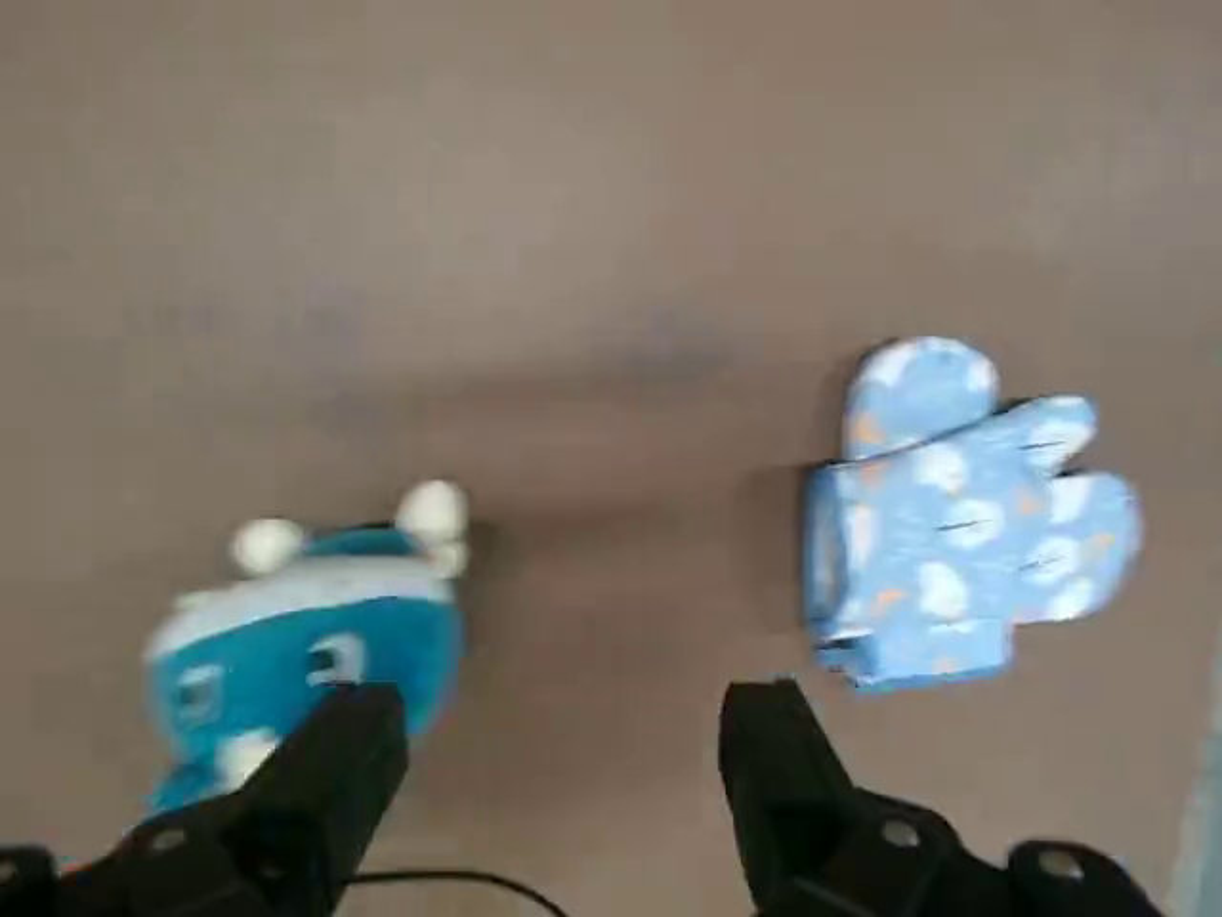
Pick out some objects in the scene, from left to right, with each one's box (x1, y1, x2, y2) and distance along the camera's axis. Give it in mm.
1. blue plush toy: [145, 481, 466, 812]; 309 mm
2. blue plush toy: [806, 338, 1140, 690]; 505 mm

